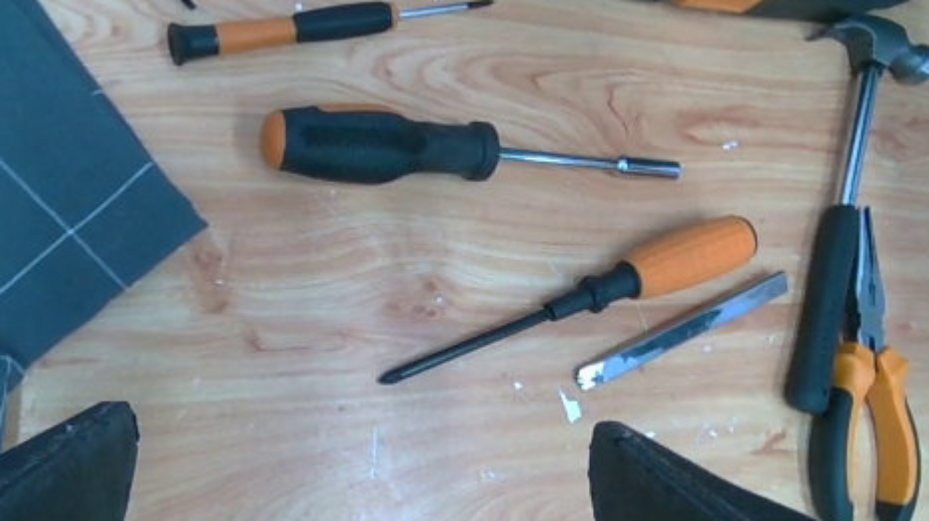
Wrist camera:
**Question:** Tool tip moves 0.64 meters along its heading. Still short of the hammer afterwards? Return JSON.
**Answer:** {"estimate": false}

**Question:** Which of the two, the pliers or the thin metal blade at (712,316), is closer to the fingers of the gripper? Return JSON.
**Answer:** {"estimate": "thin metal blade"}

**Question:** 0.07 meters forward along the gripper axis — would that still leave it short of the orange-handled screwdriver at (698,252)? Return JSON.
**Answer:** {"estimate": true}

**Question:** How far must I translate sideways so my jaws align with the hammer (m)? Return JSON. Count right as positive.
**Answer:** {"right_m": 0.263}

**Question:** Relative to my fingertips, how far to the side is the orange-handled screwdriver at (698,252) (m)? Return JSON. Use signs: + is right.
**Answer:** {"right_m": 0.146}

